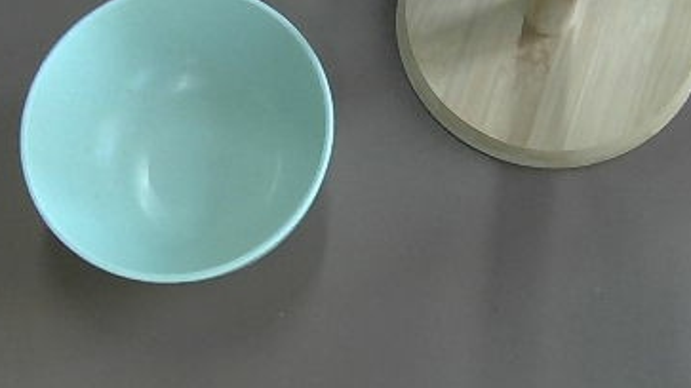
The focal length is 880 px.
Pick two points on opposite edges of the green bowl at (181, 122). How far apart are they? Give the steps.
Physical size ~ 13.3 cm
Edge pixels: (21, 133), (332, 133)
Size in the image = 332 - 21 = 311 px
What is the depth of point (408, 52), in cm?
43.1
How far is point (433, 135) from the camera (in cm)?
42.9
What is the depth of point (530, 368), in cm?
39.9
